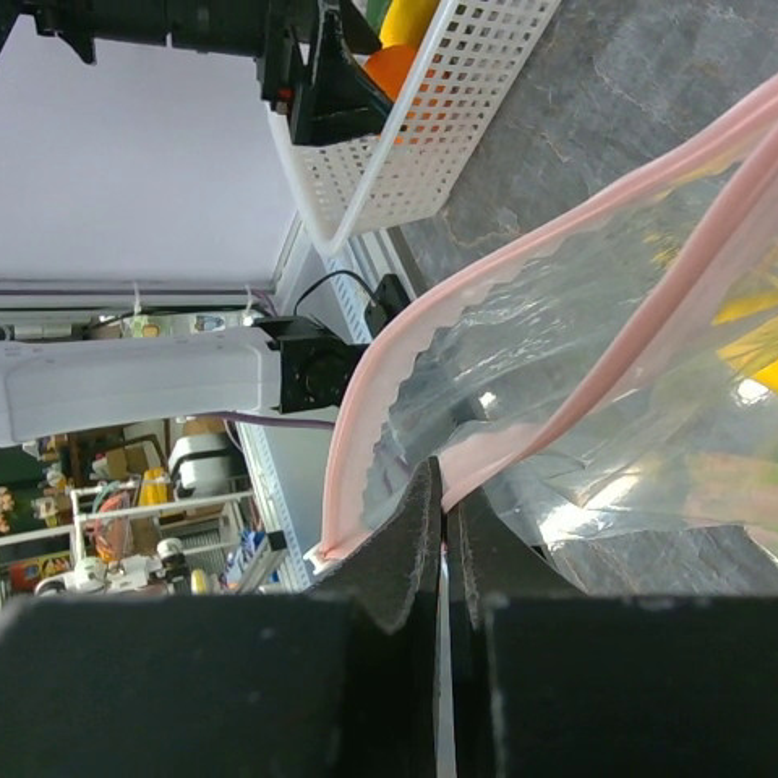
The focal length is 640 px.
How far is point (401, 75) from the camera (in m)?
0.498
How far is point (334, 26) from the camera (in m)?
0.363
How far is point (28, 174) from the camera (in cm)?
61.8
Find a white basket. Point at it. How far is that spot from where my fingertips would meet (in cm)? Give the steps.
Where the fingertips would meet: at (447, 479), depth ≈ 14.9 cm
White basket: at (391, 179), depth ≈ 45.7 cm
Forward = object depth - fingertip depth = 45.7 - 14.9 = 30.8 cm
Right of the fingertips ≈ -4.5 cm
Down from the fingertips ≈ -17.4 cm
Distance = sqrt(forward^2 + right^2 + down^2) = sqrt(30.8^2 + (-4.5)^2 + (-17.4)^2) = 35.7 cm
